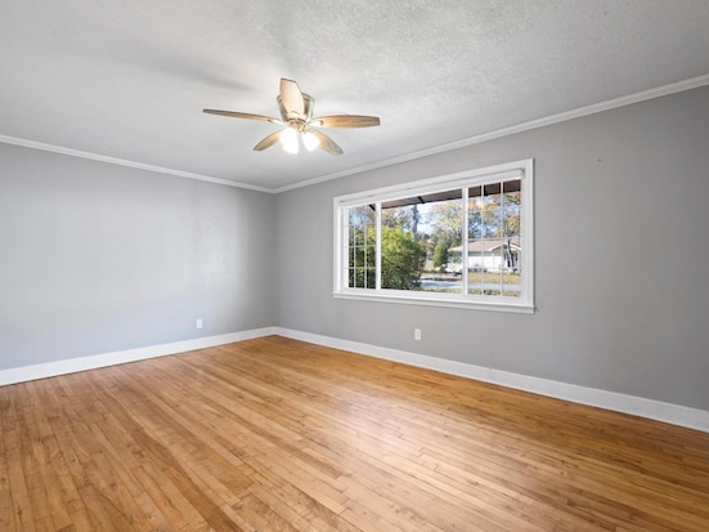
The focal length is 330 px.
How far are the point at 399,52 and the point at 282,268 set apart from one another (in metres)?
4.28

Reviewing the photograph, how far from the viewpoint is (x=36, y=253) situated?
3767mm

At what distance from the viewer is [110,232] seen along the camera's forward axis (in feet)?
13.9

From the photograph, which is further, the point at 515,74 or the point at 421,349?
the point at 421,349

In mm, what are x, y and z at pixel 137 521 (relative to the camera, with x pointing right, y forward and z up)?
(-1036, 1618, -1220)

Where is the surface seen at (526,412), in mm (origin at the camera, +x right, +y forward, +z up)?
(1421, 2620, -1205)

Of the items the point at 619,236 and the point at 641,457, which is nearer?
the point at 641,457

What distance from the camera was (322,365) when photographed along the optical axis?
4042mm

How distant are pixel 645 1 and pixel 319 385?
11.9 feet

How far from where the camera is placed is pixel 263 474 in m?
1.94

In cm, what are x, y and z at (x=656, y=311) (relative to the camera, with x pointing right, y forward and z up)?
(236, 244, -35)

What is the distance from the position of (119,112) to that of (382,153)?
8.60 ft

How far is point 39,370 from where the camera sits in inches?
147

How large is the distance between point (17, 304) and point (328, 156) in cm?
374

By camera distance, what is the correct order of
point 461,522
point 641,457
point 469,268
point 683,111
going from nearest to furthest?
point 461,522 < point 641,457 < point 683,111 < point 469,268

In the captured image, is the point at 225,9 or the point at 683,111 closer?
the point at 225,9

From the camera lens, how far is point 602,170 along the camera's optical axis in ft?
8.85

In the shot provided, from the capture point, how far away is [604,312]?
2.67m

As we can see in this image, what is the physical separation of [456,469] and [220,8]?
2871 millimetres

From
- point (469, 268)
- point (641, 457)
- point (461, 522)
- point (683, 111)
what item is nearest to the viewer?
point (461, 522)

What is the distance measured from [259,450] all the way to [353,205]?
132 inches

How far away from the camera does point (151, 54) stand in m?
2.15

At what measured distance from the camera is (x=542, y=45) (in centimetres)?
195
